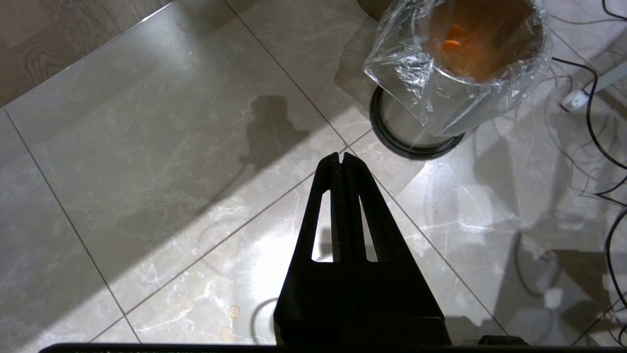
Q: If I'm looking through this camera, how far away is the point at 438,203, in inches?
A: 27.9 inches
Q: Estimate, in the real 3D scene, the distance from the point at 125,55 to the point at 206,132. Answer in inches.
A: 12.7 inches
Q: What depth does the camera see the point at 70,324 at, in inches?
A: 26.1 inches
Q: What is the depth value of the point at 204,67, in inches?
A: 31.8 inches
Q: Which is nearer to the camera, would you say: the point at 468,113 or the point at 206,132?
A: the point at 468,113
